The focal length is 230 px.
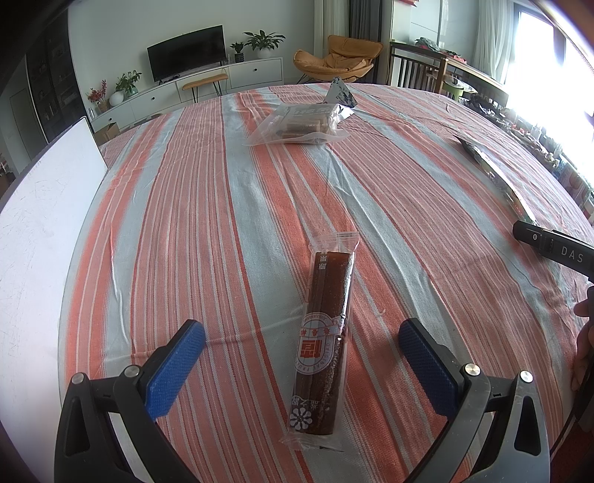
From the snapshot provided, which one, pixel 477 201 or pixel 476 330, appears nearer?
pixel 476 330

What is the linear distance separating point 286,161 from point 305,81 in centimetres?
217.7

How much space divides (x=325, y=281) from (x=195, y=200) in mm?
134

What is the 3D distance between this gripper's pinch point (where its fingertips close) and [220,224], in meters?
0.09

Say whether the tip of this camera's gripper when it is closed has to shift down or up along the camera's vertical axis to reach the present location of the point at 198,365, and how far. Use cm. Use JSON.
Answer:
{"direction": "down", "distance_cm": 2.2}

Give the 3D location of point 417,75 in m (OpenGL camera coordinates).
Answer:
(1.052, 1.626, -1.376)

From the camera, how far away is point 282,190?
0.18 metres

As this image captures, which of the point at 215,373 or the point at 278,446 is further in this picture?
the point at 215,373

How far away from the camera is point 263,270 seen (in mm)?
134

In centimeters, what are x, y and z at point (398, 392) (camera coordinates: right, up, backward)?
(4.9, -6.8, -9.1)

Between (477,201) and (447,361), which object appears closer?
(447,361)

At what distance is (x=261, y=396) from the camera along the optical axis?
0.305ft

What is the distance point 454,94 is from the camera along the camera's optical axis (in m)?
1.22

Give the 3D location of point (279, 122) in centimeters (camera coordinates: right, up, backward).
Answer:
(-2.5, 15.7, -23.6)

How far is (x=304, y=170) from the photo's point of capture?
0.641ft

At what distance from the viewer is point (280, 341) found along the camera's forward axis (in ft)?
0.36

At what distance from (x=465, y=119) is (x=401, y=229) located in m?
0.48

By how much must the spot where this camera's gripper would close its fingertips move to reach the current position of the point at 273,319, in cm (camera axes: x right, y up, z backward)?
(-1.4, 0.1, 1.4)

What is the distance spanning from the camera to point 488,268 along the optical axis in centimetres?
13.0

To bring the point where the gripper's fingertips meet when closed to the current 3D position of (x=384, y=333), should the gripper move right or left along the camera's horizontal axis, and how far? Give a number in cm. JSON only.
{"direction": "right", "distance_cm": 4.5}

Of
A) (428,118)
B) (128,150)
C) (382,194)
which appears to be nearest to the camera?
(382,194)

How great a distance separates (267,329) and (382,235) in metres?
0.10

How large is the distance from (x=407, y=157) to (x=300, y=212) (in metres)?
0.15

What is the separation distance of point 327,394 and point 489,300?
5.02 inches

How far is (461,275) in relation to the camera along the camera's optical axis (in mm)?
129

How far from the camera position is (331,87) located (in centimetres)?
27.9

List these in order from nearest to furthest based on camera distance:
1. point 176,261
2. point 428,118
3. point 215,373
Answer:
point 215,373 → point 176,261 → point 428,118
